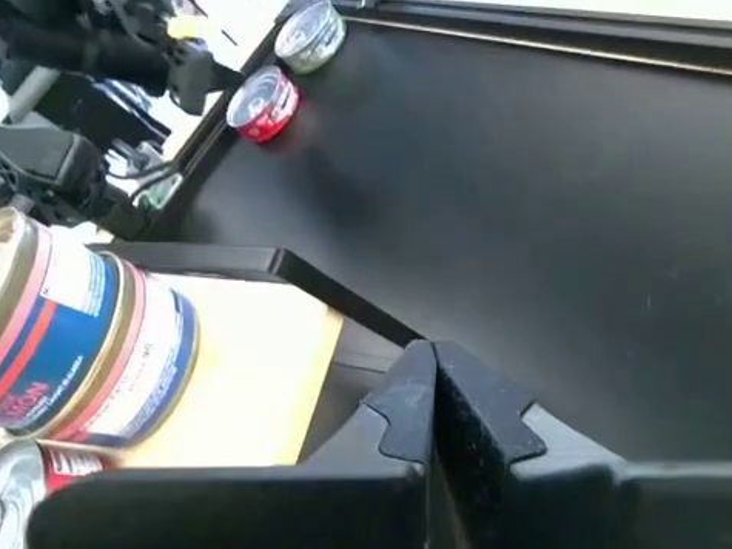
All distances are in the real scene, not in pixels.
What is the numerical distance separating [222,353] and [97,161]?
1.514ft

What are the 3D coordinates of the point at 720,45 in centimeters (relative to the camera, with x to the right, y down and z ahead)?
(21.9, -14.1, 29.7)

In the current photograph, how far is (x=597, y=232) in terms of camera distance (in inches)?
12.05

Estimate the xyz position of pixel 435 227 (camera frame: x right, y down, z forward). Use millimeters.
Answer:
(54, -36, 386)

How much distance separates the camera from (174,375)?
22.5cm

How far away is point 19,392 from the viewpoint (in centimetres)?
18.7

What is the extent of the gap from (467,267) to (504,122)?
12.7cm

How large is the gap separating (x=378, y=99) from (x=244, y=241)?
0.20 m

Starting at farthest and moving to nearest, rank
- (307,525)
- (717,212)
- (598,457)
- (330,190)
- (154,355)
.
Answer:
(330,190), (717,212), (154,355), (598,457), (307,525)

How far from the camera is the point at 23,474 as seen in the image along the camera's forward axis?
22.1 centimetres

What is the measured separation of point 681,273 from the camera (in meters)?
0.27

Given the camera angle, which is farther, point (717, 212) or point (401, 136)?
point (401, 136)

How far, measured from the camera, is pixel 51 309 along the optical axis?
190mm

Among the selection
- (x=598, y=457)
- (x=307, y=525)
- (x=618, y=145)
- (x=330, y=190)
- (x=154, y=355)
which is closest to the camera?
(x=307, y=525)

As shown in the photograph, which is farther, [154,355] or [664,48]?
[664,48]

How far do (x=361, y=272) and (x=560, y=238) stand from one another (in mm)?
160

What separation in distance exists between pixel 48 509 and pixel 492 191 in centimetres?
36.1

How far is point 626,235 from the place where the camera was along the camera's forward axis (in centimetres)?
29.4

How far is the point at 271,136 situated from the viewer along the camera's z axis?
58.7 centimetres

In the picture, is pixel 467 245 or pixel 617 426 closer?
pixel 617 426

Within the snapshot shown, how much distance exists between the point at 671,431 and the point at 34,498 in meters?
0.29

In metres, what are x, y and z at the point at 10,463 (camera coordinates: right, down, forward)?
(-0.160, 0.085, 0.229)

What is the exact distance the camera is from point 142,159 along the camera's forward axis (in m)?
0.73
